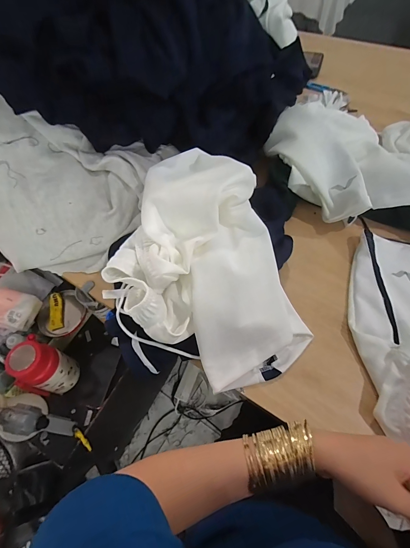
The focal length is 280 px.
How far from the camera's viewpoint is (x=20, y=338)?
74.1 centimetres

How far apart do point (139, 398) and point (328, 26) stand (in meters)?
2.11

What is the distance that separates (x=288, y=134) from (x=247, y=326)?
15.45 inches

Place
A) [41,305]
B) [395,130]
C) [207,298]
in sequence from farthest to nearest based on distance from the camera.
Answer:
[41,305] > [395,130] > [207,298]

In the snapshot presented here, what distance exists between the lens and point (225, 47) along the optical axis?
52.4 cm

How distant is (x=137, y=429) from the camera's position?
111.4 cm

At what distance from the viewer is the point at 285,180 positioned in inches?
21.21

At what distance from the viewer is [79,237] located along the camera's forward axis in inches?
21.61

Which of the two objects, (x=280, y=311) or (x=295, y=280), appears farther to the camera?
(x=295, y=280)

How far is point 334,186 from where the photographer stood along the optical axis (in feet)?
1.77

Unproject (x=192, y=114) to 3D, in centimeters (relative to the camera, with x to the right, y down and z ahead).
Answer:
(-2.3, -30.6, 53.4)

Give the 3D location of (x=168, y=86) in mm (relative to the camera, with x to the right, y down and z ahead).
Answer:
(-63, -323, 480)

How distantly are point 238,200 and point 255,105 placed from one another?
277 millimetres

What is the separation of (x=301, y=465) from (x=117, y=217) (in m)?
0.48

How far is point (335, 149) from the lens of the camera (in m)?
0.53

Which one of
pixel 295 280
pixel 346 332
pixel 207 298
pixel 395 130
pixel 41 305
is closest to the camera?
pixel 207 298

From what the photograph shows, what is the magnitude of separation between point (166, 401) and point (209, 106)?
1053 mm

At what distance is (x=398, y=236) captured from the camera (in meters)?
0.55

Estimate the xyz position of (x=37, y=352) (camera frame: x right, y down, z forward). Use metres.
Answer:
(-0.388, 0.182, 0.645)

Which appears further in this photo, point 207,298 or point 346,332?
point 346,332

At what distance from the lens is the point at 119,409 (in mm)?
1116

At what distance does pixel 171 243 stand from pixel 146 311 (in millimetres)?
117
